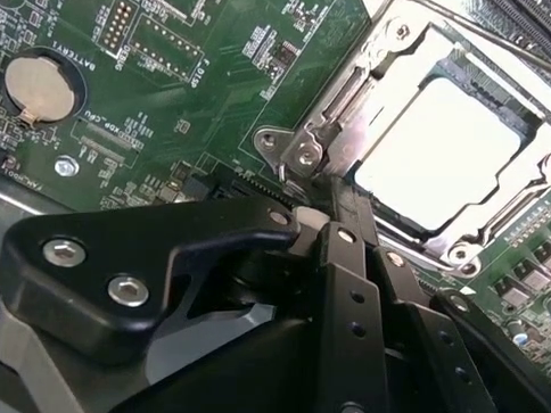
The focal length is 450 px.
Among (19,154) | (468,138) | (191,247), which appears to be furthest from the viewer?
(19,154)

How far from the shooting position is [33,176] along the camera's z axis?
163 mm

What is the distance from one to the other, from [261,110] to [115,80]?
4.6 cm

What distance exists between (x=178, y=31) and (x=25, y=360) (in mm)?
100

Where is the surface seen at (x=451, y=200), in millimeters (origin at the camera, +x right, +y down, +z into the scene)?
(60, -2, 151)

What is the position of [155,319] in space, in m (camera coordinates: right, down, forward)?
(-0.019, 0.018, 0.071)

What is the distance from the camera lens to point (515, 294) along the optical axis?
17.1 centimetres

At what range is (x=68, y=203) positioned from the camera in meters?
0.168

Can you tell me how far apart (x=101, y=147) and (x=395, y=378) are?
0.121 m

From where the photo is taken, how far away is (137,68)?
0.143m

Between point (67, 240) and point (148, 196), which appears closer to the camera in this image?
point (67, 240)

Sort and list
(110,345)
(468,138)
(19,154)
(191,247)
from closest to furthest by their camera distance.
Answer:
(110,345)
(191,247)
(468,138)
(19,154)

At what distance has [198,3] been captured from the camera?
0.132 meters

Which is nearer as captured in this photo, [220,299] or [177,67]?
[220,299]

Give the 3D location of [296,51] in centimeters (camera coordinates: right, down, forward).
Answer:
(0.6, -4.6, 13.7)

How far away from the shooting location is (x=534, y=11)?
124 mm

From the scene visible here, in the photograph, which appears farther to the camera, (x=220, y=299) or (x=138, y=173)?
(x=138, y=173)

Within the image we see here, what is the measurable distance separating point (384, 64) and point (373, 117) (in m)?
0.016

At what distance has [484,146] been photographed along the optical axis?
0.140 m

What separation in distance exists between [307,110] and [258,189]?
33mm

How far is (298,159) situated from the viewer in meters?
0.147

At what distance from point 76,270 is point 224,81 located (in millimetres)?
87

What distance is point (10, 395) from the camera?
0.079m
